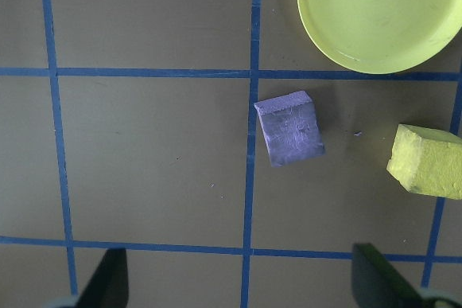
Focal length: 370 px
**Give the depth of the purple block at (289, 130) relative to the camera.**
0.392 m.

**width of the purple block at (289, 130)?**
0.058 m.

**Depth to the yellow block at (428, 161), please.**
0.385 m.

